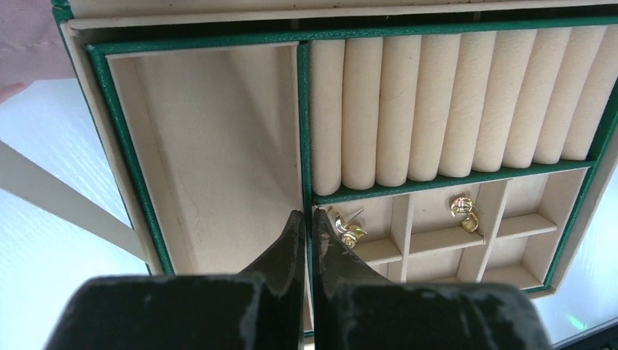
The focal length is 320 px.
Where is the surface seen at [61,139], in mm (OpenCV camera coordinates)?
(-129, -19, 159)

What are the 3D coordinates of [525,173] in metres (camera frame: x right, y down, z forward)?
(0.102, -0.001, 0.151)

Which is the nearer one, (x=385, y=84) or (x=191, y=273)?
(x=385, y=84)

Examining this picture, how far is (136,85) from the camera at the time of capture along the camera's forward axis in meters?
0.113

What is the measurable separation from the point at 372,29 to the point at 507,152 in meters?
0.092

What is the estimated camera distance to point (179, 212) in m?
0.143

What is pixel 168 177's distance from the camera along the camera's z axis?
0.441 ft

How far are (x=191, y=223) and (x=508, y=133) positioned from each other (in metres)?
0.152

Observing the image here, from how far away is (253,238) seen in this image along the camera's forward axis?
0.158 meters

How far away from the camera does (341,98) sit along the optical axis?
123mm

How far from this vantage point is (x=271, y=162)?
0.459 feet

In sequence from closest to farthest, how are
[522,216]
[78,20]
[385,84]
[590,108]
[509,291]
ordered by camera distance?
[509,291]
[78,20]
[385,84]
[590,108]
[522,216]

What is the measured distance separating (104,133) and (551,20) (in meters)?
0.170

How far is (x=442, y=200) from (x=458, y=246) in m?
0.028

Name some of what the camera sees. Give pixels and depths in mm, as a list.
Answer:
- divider (303, 132): 120 mm

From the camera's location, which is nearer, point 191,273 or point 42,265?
point 191,273

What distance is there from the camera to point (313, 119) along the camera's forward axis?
0.401 feet

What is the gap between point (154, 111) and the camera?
0.121m
